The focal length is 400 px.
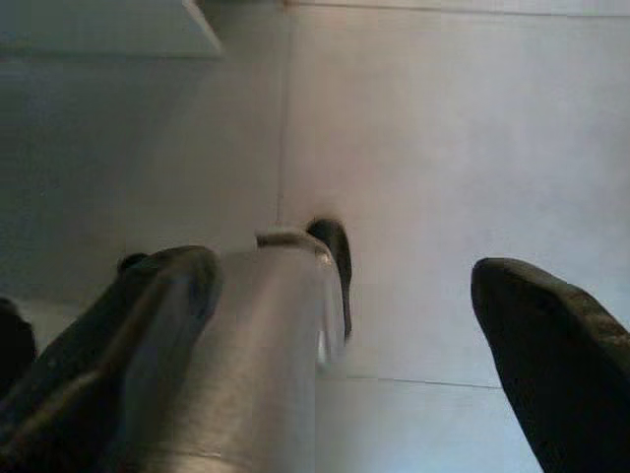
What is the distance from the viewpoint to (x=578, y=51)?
1.808 ft

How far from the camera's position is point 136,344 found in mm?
62

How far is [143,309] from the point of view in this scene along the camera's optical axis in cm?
6.7

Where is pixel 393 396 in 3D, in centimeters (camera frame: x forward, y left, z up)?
(60.5, -12.1, -24.3)

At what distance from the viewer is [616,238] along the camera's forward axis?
57.7cm

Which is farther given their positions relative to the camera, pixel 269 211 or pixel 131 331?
pixel 269 211

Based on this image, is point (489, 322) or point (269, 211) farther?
point (269, 211)

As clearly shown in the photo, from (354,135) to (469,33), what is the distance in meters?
0.217

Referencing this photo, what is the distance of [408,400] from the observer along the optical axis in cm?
60.4

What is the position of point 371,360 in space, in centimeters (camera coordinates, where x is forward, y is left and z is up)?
(59.9, -8.7, -18.7)

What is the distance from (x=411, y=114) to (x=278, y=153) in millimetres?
197

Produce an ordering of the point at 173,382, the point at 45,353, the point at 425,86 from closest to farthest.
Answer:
the point at 45,353
the point at 173,382
the point at 425,86

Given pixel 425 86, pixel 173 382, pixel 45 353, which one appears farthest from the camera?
pixel 425 86

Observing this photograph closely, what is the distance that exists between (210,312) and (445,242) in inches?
20.43

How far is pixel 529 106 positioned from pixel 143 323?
62.1cm

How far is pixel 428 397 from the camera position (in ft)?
1.974

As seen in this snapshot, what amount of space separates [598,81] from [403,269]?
1.232 feet

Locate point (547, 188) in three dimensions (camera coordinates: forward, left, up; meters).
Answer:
(0.569, -0.335, 0.067)

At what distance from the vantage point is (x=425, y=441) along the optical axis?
609mm

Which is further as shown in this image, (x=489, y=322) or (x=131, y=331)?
(x=489, y=322)

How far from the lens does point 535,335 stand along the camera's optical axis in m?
0.076

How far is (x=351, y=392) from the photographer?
607 millimetres

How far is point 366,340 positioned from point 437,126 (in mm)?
325
